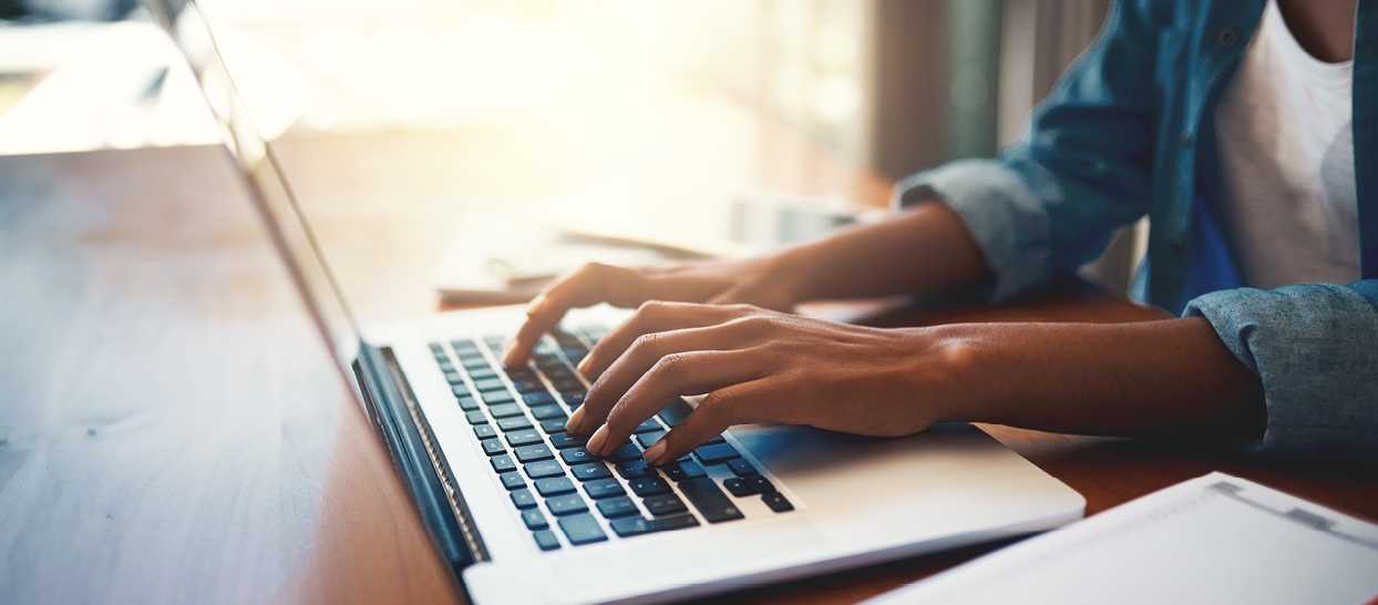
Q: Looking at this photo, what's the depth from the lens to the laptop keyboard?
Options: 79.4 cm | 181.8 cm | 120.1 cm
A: 79.4 cm
